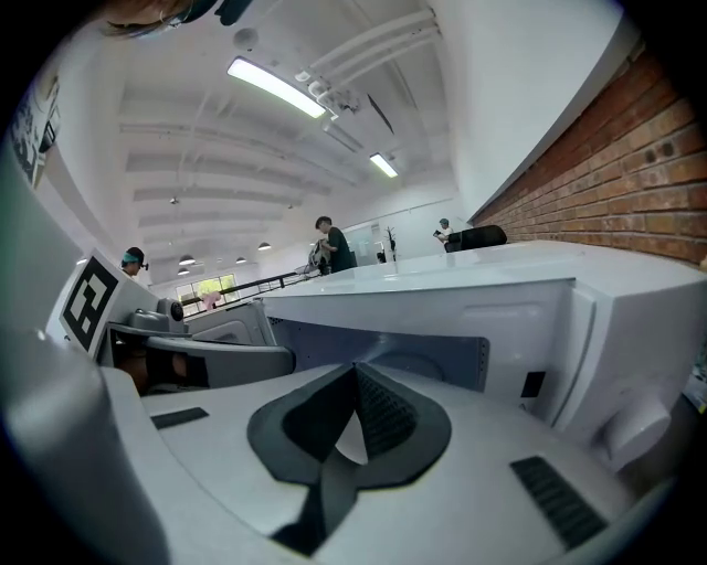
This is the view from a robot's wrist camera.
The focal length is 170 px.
**Question:** Depth of the spot at (234, 383) from the viewer?
1) 0.08 metres
2) 0.15 metres
3) 0.29 metres
**Answer:** 1) 0.08 metres

**Question:** Depth of the spot at (496, 196) from the viewer?
1) 7.80 metres
2) 4.30 metres
3) 2.37 metres
4) 1.31 metres
**Answer:** 4) 1.31 metres

**Question:** Depth of the spot at (428, 354) from the viewer?
1) 0.54 metres
2) 0.32 metres
3) 0.92 metres
4) 1.55 metres
**Answer:** 2) 0.32 metres

**Question:** Depth of the spot at (476, 289) from the viewer?
1) 0.15 metres
2) 0.08 metres
3) 0.28 metres
**Answer:** 2) 0.08 metres

**Question:** Depth of the spot at (306, 171) from the viewer?
1) 5.57 metres
2) 3.62 metres
**Answer:** 2) 3.62 metres

**Question:** Depth of the spot at (420, 233) from the viewer?
1) 5.83 metres
2) 4.13 metres
**Answer:** 2) 4.13 metres

**Question:** Could you tell me how far apart the spot at (476, 289) and the spot at (428, 354) really are?
1) 0.30 metres
2) 0.64 metres
**Answer:** 1) 0.30 metres

